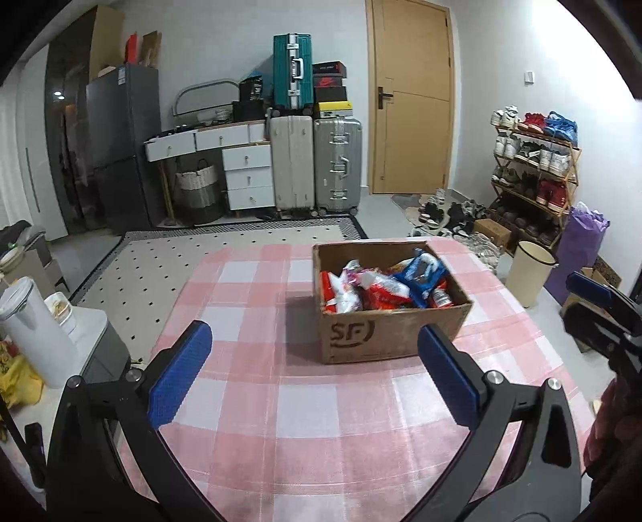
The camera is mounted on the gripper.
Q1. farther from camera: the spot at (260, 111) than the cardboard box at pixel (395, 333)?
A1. Yes

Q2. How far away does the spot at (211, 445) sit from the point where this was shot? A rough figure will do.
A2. 25 centimetres

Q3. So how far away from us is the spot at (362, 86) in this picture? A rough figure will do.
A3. 217 centimetres

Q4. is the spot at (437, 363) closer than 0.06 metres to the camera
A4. No

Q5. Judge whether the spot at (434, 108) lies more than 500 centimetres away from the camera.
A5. No

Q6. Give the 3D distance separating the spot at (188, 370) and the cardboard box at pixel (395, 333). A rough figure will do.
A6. 33 centimetres

